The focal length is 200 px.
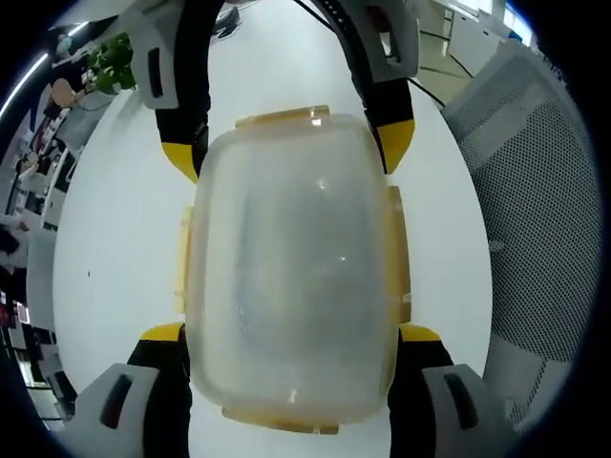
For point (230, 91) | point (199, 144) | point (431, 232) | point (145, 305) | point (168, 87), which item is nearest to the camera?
point (168, 87)

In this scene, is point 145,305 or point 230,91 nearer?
point 145,305

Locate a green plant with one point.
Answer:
[113, 59]

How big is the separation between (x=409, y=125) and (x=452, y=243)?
11.9 centimetres

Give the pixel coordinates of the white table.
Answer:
(115, 248)

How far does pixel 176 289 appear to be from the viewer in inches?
6.41

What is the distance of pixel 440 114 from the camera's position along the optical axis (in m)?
0.18

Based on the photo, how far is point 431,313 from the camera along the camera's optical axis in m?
0.13

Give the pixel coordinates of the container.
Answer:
(291,267)

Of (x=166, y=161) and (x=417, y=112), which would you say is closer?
(x=417, y=112)

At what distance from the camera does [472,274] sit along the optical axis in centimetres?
13.0

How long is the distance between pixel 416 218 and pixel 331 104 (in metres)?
0.16

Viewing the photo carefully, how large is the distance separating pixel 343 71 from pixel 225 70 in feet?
0.75

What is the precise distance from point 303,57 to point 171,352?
392 mm

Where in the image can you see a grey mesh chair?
(535, 210)

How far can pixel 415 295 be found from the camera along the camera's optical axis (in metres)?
0.14

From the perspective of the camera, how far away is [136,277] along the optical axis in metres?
0.19

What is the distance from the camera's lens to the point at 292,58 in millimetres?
249

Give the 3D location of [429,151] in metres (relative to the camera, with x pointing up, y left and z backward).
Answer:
(0.083, -0.133, -0.167)

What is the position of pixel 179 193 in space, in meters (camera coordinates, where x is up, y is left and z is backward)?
(0.046, 0.145, -0.208)

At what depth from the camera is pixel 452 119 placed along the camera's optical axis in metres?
0.17
